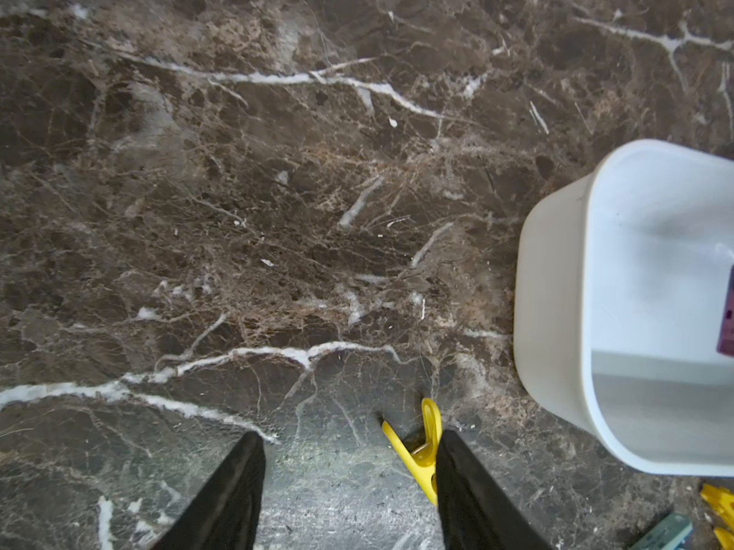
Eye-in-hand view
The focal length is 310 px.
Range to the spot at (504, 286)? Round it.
9 inches.

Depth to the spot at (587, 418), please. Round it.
6 inches.

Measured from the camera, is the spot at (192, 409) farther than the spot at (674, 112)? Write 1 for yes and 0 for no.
0

